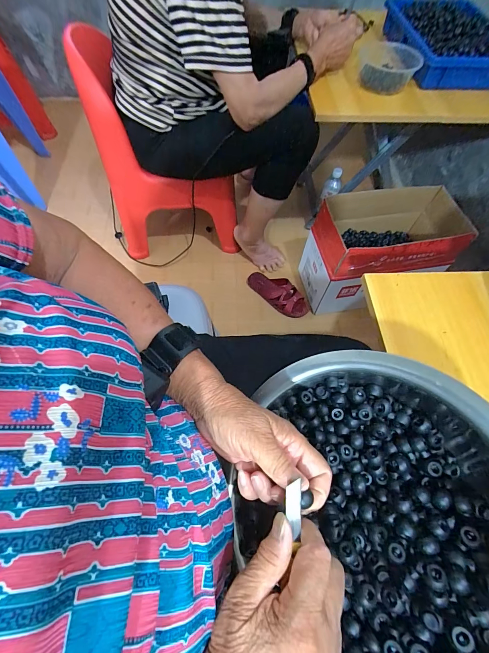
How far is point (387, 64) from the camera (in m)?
0.722
